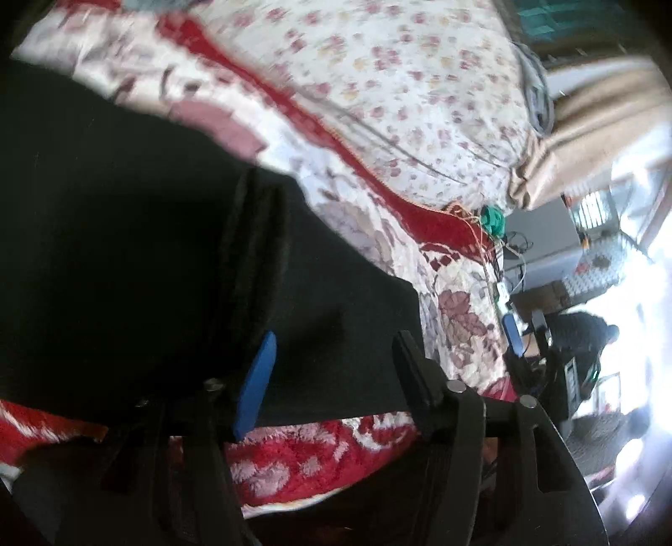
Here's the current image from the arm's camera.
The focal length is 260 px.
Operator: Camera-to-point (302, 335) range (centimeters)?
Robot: 13.8 cm, roughly.
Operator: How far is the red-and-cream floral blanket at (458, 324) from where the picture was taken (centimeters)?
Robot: It's 49.3 cm away.
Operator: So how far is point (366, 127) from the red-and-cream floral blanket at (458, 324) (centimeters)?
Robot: About 43.4 cm apart.
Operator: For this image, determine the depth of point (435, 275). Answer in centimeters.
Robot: Depth: 55.3 cm.
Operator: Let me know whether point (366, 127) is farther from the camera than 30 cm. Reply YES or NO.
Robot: YES
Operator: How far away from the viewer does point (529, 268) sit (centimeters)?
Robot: 101.0 cm.
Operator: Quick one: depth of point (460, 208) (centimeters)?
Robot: Roughly 64.7 cm from the viewpoint.
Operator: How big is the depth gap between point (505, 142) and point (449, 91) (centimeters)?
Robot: About 11.8 cm.
